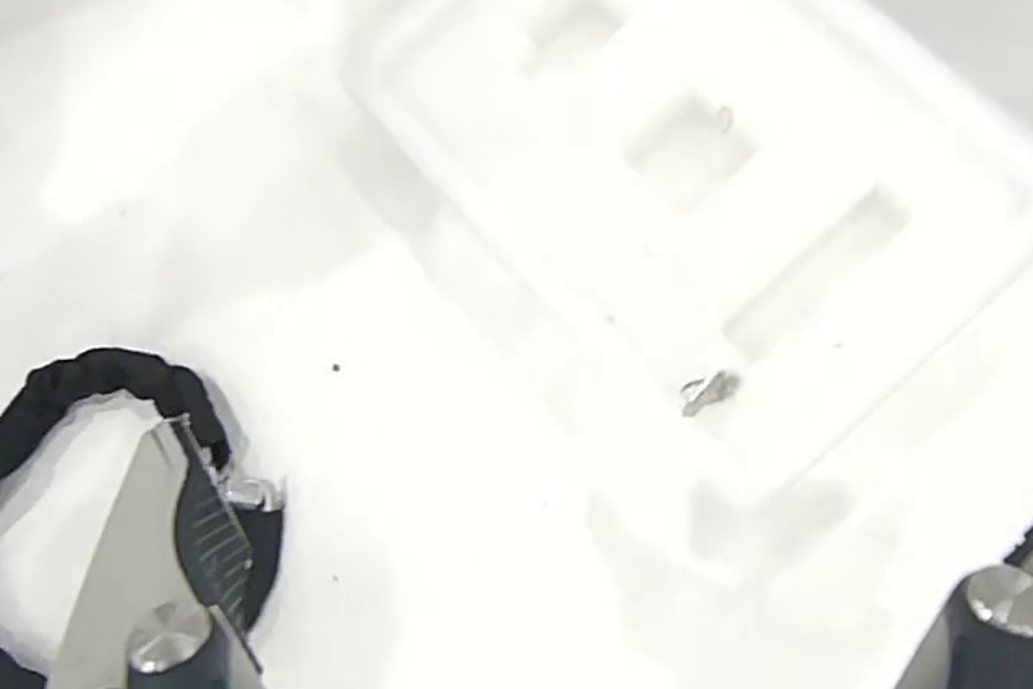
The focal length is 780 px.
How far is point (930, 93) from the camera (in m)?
0.351
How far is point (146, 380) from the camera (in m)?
0.396
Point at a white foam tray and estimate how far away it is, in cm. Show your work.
Position in the image: (712, 156)
Edges: (542, 293), (859, 0)
Span in pixels = √((859 - 542)² + (293 - 0)²) = 432 px
True span ≈ 20.8 cm
Distance = focal length × true span / span in pixels = 780 × 20.8 / 432 = 37.6 cm
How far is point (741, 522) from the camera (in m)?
0.358
